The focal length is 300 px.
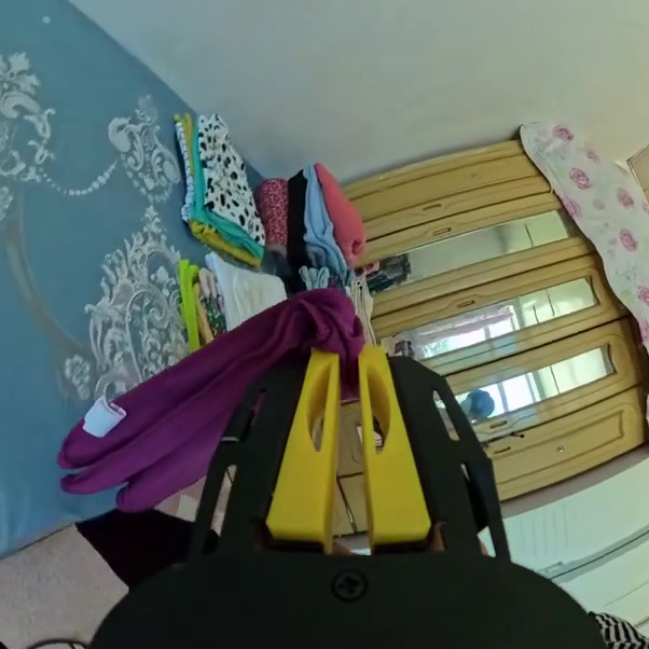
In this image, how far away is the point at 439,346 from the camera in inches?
60.85

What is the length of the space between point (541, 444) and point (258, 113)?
6.987ft

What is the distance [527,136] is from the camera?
1.342m

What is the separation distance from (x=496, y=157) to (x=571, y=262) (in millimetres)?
739

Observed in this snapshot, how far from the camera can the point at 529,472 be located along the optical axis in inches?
51.78

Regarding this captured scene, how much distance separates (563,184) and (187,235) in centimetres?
187.3

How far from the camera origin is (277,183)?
1.270 m

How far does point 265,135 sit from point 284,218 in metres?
0.406

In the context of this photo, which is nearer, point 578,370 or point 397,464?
point 397,464

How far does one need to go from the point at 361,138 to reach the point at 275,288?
98.7 centimetres

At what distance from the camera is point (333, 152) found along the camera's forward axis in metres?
1.430

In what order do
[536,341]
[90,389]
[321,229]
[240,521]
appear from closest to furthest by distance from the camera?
1. [240,521]
2. [90,389]
3. [321,229]
4. [536,341]

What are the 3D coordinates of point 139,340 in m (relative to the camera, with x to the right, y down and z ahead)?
(-0.341, 0.022, 0.500)

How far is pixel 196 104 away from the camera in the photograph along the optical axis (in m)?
0.904

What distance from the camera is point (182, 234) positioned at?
72.4 cm

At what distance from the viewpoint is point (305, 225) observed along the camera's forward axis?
117.9 cm

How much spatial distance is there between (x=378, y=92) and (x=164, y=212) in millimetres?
1021

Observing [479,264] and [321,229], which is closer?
[321,229]

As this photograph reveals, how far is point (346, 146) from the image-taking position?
139.6cm

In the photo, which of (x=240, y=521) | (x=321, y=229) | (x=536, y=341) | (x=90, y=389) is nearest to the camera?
(x=240, y=521)

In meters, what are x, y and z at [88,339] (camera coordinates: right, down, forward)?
(-0.372, 0.014, 0.396)

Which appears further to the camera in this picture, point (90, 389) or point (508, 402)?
point (508, 402)

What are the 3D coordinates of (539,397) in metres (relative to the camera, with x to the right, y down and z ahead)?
(1.178, 0.380, 1.356)
